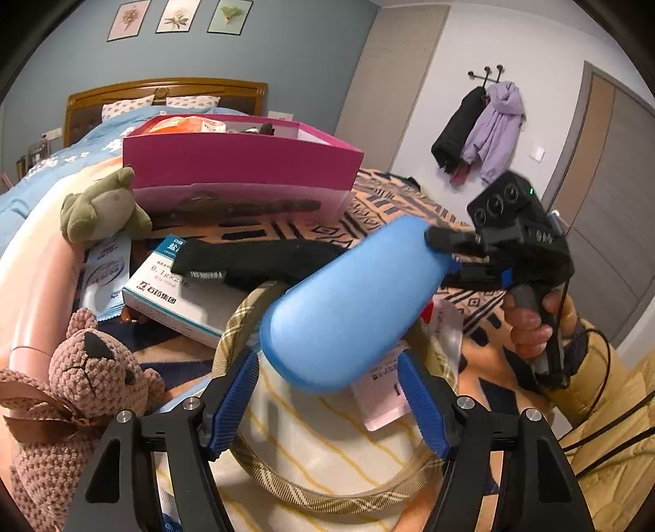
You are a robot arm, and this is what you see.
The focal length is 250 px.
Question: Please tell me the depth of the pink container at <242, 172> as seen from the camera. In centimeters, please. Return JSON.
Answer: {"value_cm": 24.3}

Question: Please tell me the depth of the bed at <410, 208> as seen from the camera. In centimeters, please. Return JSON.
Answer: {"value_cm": 53.7}

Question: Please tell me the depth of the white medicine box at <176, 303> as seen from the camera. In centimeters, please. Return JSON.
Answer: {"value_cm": 13.6}

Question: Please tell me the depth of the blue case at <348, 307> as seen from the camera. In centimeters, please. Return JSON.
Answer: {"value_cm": 12.3}

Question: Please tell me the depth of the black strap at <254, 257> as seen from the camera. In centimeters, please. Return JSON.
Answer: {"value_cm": 15.2}

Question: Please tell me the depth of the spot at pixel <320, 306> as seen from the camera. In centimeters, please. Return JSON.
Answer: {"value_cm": 12.0}

